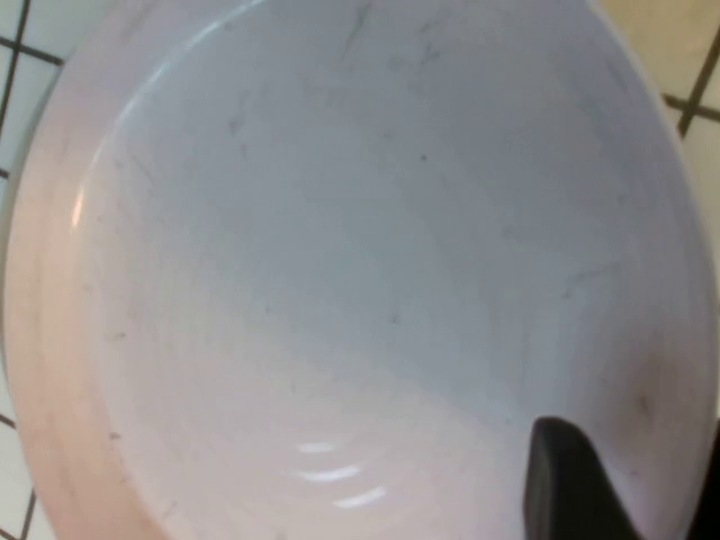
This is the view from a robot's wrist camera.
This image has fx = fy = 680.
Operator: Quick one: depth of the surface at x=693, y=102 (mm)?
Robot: approx. 152 millimeters
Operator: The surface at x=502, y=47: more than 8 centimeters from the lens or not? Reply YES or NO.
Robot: YES
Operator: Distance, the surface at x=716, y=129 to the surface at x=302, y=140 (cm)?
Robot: approx. 9.7 centimeters
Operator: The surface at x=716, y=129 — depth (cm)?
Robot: approx. 15.2 centimeters
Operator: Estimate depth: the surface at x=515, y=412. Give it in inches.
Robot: approx. 6.7 inches
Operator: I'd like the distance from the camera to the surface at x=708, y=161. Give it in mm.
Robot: approx. 153 millimeters
